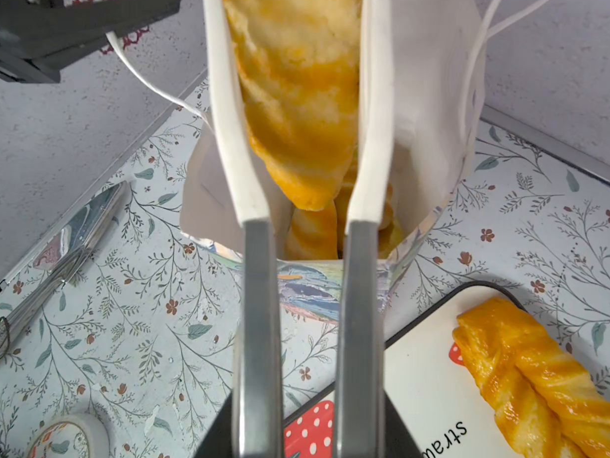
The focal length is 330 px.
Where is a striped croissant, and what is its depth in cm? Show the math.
Position in the image: (556, 419)
Edge pixels: (518, 452), (597, 392)
Apparent size = √((597 - 518)² + (452 - 392)²) = 99 px
Real size ≈ 8.8 cm
Distance = focal length × real size / apparent size = 330 × 8.8 / 99 = 29.3 cm
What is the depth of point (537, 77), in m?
0.43
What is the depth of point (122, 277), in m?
0.47
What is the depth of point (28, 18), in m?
0.14
